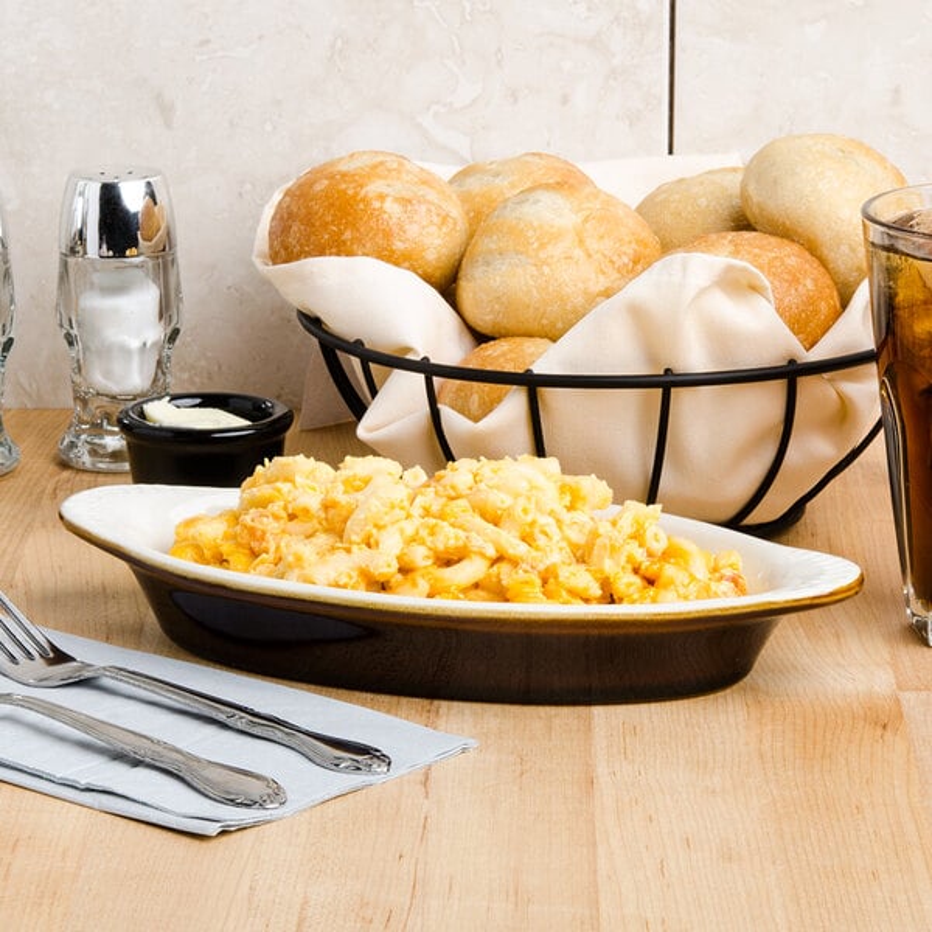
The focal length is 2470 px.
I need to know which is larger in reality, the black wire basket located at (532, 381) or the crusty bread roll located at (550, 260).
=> the black wire basket
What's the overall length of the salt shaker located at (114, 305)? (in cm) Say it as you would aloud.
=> twelve centimetres
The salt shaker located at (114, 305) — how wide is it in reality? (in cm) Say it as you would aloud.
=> five centimetres
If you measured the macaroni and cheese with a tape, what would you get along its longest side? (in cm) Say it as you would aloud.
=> sixteen centimetres
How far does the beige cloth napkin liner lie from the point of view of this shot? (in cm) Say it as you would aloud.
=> eighty-two centimetres
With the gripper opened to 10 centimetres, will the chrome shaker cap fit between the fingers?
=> yes
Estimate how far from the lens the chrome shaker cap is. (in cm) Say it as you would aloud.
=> ninety-eight centimetres
